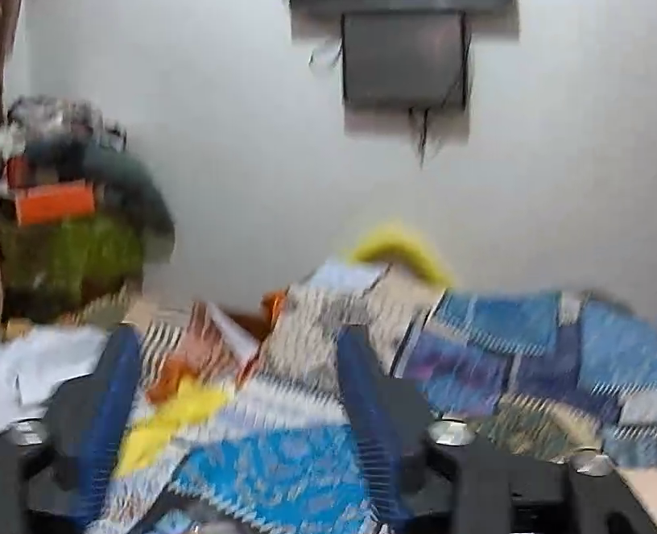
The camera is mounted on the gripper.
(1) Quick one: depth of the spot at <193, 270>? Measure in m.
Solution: about 1.941 m
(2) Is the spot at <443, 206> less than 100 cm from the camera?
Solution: no
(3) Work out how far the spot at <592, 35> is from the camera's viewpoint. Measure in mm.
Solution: about 1284 mm
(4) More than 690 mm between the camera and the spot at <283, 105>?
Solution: yes
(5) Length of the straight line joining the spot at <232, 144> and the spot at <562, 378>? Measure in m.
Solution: about 1.376 m
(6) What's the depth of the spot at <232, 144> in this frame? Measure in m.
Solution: about 1.732 m
